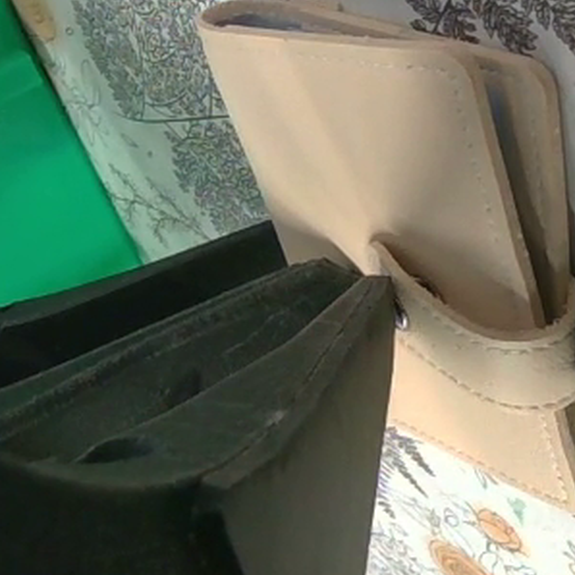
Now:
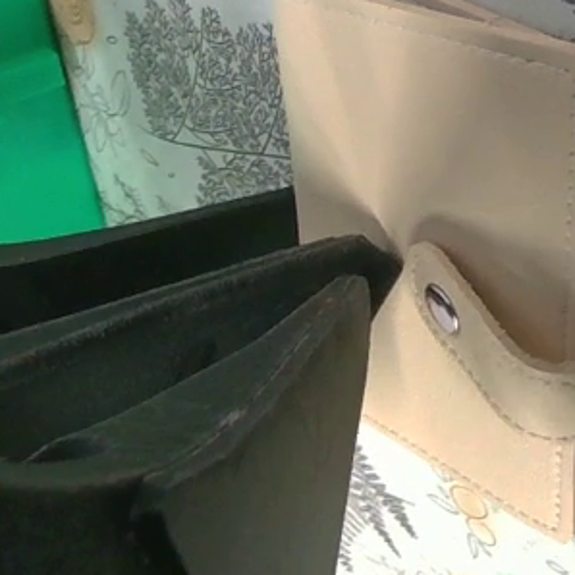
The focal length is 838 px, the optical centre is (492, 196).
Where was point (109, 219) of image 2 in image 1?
[118, 209]
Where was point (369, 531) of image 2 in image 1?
[396, 475]
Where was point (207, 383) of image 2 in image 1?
on the gripper
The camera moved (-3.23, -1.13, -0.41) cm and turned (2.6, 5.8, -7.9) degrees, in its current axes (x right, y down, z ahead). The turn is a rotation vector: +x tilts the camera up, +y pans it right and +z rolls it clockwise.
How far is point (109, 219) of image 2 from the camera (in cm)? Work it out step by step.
Match in image 1: (118, 209)
Lens distortion: small
Without the rotation = (118, 209) rotated by (-2.6, -5.8, 7.9) degrees = (10, 188)
Shift in x = 10 - 109 = -99 px
Pixels from centre = 10 - 492 = -482 px
Depth = (focal length × move right - pixels from centre × move ahead) / shift = (838 × (-3.23) - (-482) × (-0.41)) / (-99) = (-2706.74 - 197.62) / (-99) = -2904.36 / (-99) = 29.3 cm
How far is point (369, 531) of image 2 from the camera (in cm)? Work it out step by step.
Match in image 1: (396, 475)
Lens distortion: small
Without the rotation = (396, 475) rotated by (-2.6, -5.8, 7.9) degrees = (265, 501)
Shift in x = 265 - 369 = -104 px
Pixels from centre = 265 - 492 = -227 px
Depth = (focal length × move right - pixels from centre × move ahead) / shift = (838 × (-3.23) - (-227) × (-0.41)) / (-104) = (-2706.74 - 93.07) / (-104) = -2799.81 / (-104) = 26.9 cm
